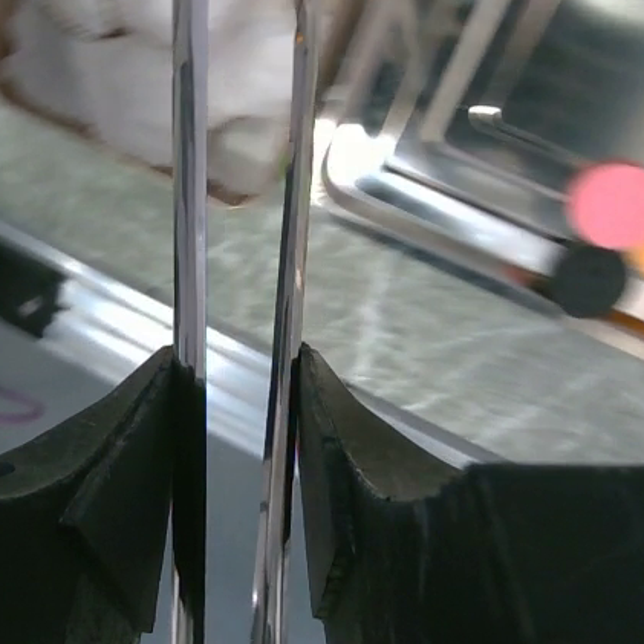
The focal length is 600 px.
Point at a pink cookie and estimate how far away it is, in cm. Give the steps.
Pixel: (620, 204)
Edge pixels: (620, 162), (620, 250)
Span in the image = 250 - 162 = 88 px
Physical span: about 4.6 cm
Depth = focal length * physical span / span in the image = 600 * 4.6 / 88 = 31.4 cm
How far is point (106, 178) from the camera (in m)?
0.421
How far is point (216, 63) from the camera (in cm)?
33.6
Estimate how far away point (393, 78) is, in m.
0.338
